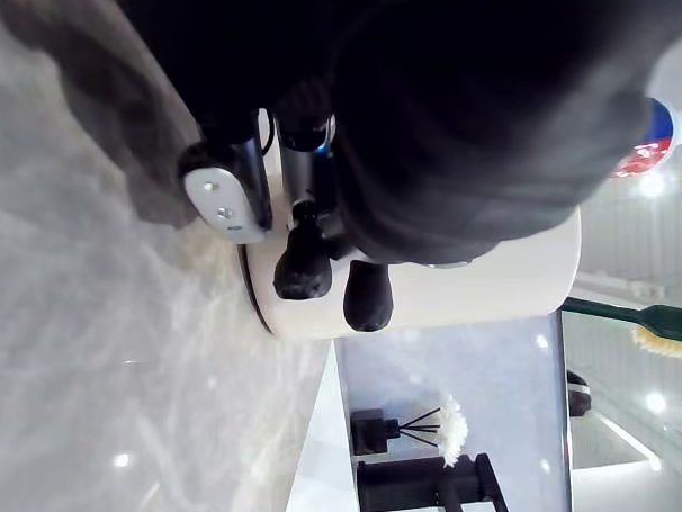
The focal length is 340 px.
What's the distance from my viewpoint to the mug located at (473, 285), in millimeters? 152 millimeters
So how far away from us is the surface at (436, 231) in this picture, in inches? 2.7 inches
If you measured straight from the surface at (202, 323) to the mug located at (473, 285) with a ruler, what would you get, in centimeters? 11.3 centimeters
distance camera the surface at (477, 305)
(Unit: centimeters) 15.5 centimeters
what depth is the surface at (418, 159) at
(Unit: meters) 0.055 meters
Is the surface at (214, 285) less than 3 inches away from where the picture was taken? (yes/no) no
